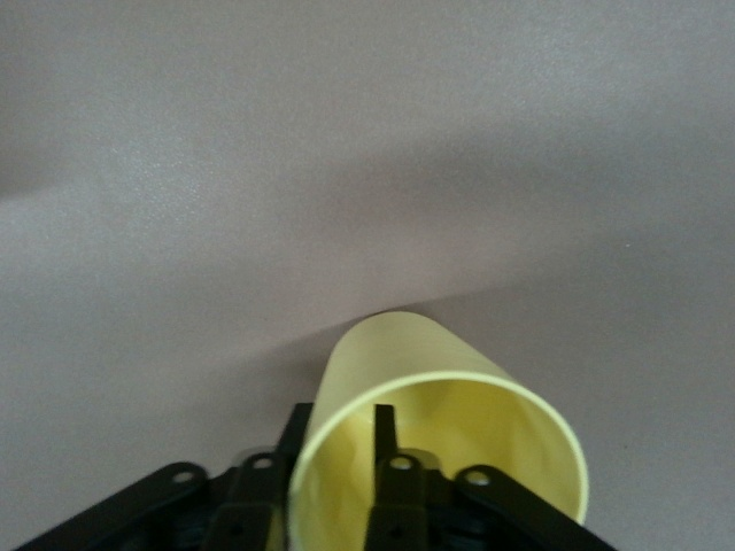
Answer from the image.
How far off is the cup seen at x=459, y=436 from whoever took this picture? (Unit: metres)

About 0.17 metres.

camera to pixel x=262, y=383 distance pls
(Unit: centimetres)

About 19 centimetres.

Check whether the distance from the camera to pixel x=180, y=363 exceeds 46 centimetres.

No.

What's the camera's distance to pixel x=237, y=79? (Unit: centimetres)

About 16 centimetres.

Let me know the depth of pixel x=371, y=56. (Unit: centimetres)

About 16 centimetres.

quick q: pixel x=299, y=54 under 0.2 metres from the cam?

Yes.

